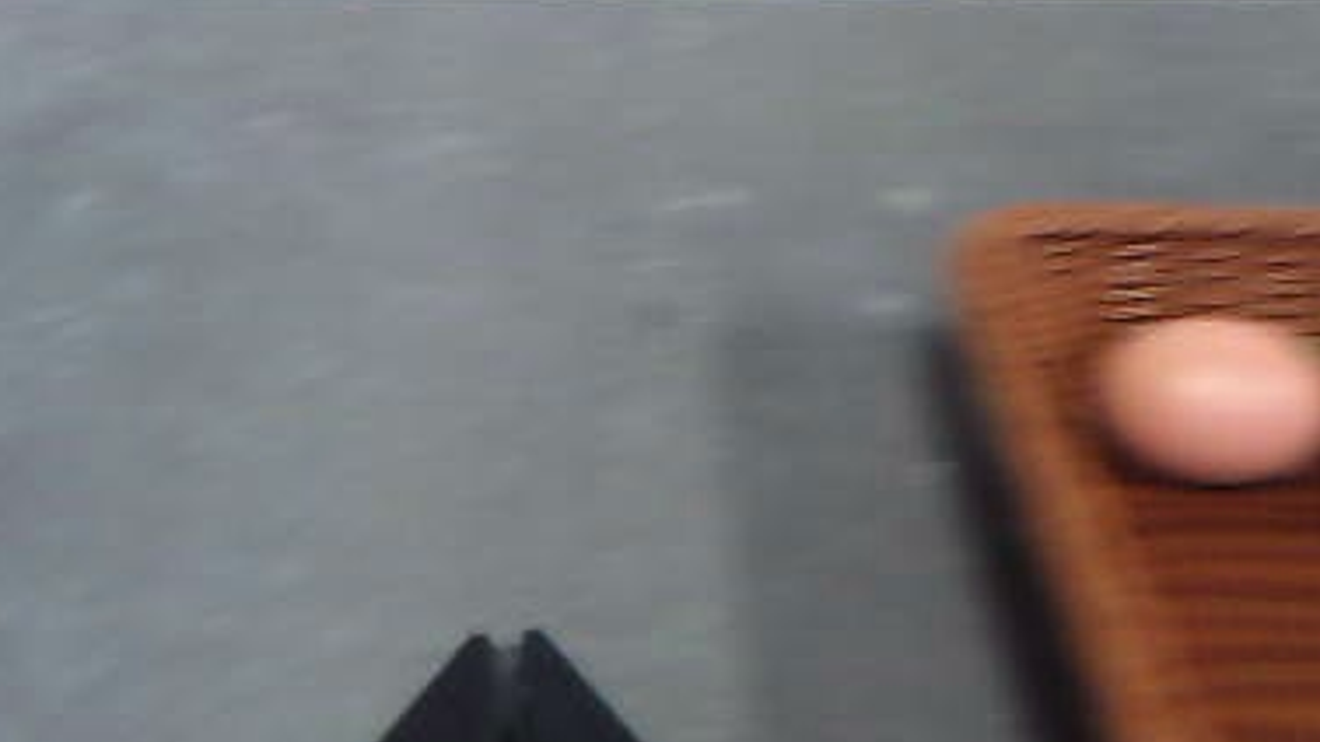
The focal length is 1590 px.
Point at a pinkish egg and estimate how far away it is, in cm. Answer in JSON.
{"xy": [1220, 400], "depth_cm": 40.6}
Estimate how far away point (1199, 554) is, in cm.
40.4
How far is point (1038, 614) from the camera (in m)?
0.403
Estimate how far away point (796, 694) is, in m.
0.383
